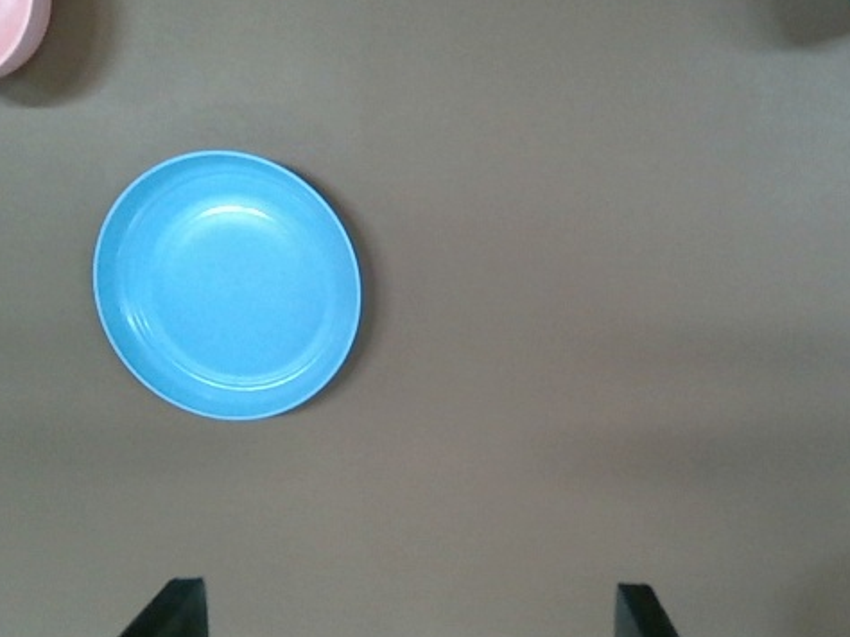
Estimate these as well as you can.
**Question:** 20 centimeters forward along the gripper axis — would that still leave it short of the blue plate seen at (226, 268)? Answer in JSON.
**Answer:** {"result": true}

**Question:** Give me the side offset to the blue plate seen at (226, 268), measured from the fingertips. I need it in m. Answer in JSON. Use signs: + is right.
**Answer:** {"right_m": -0.163}

